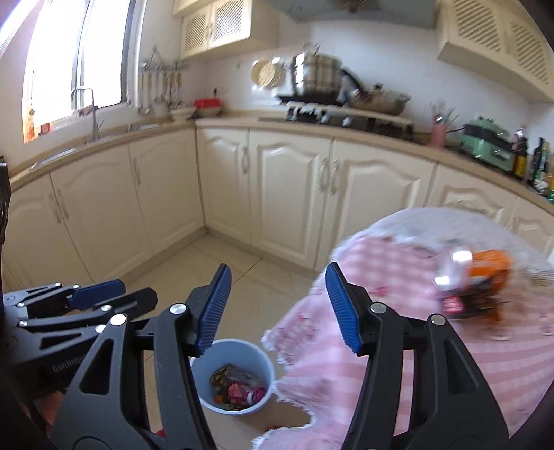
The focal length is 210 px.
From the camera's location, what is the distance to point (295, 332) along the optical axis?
0.289m

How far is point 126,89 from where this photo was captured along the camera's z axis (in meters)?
1.117

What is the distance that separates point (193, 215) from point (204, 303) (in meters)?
1.359

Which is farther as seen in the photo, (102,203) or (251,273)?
(251,273)

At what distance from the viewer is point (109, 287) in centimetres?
13.6

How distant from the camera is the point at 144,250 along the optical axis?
3.425ft

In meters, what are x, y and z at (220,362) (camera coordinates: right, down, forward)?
(-0.197, 0.507, 0.580)

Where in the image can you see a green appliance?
(488, 141)

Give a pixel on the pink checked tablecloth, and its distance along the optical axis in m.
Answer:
(397, 293), 0.179 m

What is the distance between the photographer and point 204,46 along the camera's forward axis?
1.150 metres

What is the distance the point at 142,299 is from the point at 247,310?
0.921 metres

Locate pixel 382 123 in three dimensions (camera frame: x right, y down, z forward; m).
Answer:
(0.510, -0.443, 0.892)

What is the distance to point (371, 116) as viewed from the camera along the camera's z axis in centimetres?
76.9

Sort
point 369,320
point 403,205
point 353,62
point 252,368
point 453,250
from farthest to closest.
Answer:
point 353,62 > point 403,205 > point 252,368 > point 453,250 > point 369,320

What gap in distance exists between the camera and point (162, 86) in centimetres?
129.0

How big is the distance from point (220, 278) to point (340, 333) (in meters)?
0.112

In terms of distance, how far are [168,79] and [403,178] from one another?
5.805 feet

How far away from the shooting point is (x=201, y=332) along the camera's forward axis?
0.068 metres

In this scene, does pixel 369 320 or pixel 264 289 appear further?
pixel 264 289

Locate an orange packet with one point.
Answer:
(488,266)
